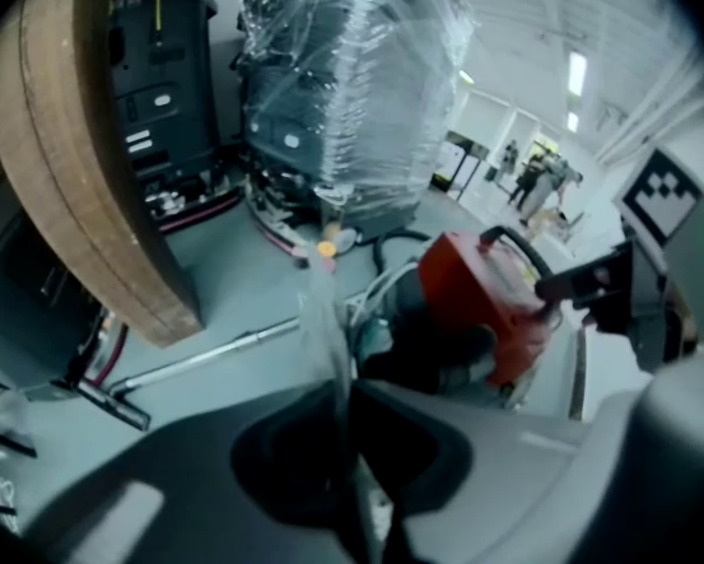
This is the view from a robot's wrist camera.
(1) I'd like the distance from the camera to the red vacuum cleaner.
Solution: 16.2 centimeters
